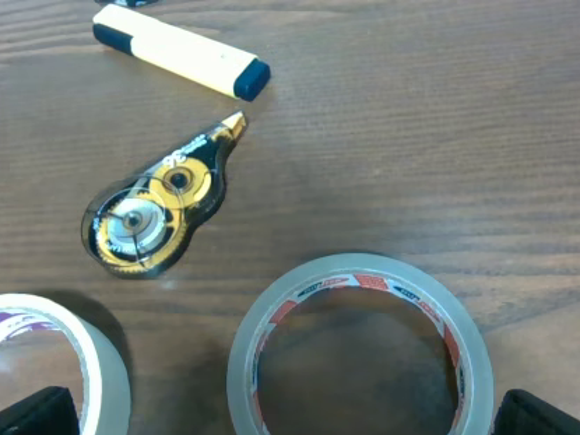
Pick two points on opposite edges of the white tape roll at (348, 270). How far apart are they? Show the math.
Actual size ~ 9.3 cm
Opposite edges: (228, 378), (492, 378)
Size in pixels = 492 - 228 = 264 px
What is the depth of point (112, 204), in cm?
20.9
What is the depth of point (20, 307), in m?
0.176
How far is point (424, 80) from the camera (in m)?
0.235
